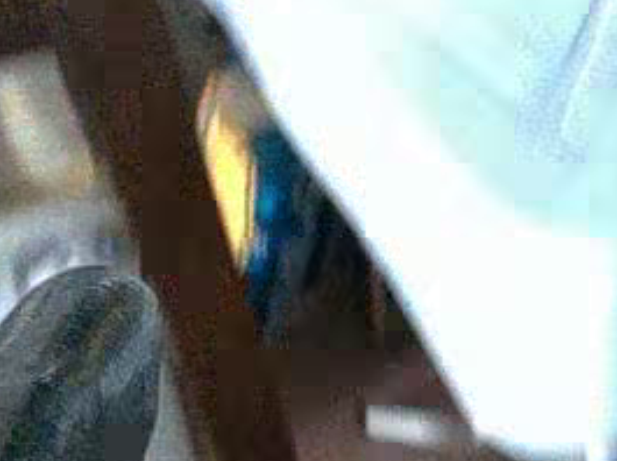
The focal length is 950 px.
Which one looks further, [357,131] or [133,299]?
[357,131]

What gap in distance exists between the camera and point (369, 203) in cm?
24.0

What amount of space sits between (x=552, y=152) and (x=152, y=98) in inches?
18.06

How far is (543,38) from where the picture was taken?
23.7 centimetres

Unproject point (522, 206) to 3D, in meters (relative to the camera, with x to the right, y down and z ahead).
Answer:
(0.041, -0.005, 0.178)

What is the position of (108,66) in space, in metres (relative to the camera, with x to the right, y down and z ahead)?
(-0.124, -0.102, 0.602)

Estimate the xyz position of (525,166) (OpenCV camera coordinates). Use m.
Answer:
(0.044, -0.013, 0.190)

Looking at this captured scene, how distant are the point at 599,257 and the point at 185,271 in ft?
1.820

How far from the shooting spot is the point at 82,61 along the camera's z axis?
0.597 metres

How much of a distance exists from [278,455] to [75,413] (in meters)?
0.764

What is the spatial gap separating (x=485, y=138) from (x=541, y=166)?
0.017 meters

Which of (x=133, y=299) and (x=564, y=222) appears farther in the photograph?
(x=564, y=222)

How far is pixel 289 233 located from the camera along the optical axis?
1031mm

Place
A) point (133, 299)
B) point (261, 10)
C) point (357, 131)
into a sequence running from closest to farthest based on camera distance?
point (133, 299) → point (357, 131) → point (261, 10)

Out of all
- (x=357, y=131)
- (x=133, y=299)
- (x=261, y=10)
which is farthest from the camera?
(x=261, y=10)

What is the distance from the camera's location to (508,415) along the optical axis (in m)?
0.180

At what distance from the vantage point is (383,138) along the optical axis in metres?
0.227

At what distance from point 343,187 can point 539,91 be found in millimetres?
67

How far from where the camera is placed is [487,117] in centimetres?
21.0

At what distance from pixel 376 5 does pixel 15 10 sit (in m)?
0.345

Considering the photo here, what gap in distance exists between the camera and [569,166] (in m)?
0.187

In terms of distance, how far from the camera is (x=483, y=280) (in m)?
0.175
